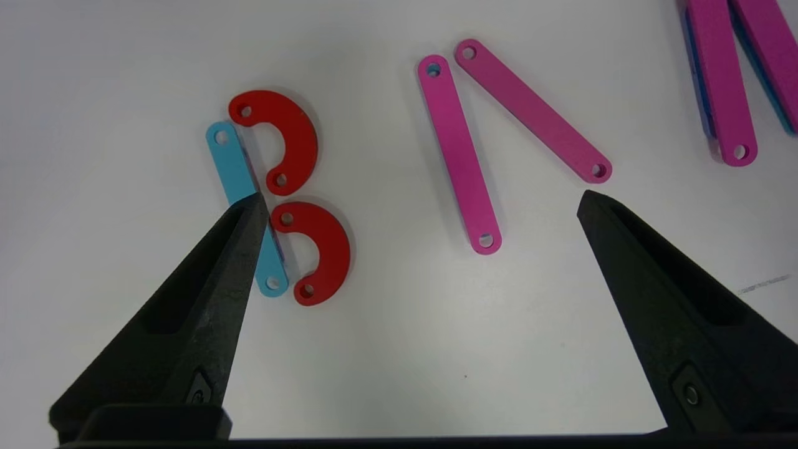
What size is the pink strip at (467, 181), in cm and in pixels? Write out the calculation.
True size ≈ 13.3 cm
Endpoints: (428, 56), (490, 253)
Apparent size = √((490 - 428)² + (253 - 56)²) = 207 px
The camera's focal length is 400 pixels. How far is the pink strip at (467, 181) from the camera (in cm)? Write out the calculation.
Distance from the camera = focal length · true size / apparent size = 400 · 13.3 / 207 = 25.7 cm
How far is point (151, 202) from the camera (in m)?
0.282
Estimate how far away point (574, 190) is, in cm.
26.7
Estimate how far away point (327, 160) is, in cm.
27.3
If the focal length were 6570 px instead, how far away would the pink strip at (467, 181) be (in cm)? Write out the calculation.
Distance from the camera = focal length · true size / apparent size = 6570 · 13.3 / 207 = 422.1 cm
